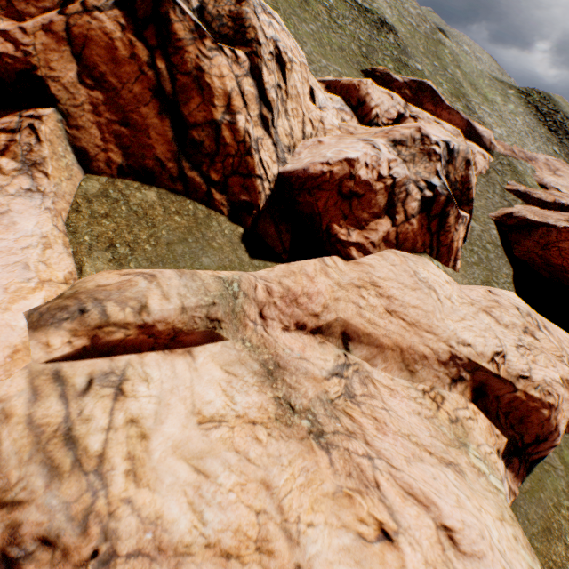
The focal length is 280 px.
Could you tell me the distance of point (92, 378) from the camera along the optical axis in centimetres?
830

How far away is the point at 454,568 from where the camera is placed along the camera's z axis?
20.2 feet

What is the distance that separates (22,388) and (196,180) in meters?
11.0

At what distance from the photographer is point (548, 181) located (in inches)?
1359

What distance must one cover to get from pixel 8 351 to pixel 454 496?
41.3ft

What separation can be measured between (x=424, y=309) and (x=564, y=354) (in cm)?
940

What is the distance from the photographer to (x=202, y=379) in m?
9.87

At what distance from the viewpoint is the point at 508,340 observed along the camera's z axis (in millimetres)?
14906

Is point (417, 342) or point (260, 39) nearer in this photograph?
point (417, 342)

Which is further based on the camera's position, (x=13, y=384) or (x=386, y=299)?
(x=386, y=299)

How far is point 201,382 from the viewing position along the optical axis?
9.75m

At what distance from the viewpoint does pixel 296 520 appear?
7023mm

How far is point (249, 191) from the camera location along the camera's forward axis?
49.8 feet

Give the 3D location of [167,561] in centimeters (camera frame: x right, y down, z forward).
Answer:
(-255, 604, 621)

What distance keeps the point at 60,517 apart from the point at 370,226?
16.4 meters

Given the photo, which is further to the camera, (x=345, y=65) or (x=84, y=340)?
(x=345, y=65)

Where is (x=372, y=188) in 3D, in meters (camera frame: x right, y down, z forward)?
(4.94, -5.38, 15.88)

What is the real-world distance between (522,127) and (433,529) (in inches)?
2333

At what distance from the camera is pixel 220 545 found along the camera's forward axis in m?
6.52

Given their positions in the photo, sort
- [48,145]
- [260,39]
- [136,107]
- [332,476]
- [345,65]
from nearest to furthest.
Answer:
[332,476] < [48,145] < [136,107] < [260,39] < [345,65]

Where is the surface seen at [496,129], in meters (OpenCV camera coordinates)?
(29.09, -21.28, 39.03)

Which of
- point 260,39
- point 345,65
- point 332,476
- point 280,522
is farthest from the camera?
point 345,65

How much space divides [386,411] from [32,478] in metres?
10.4
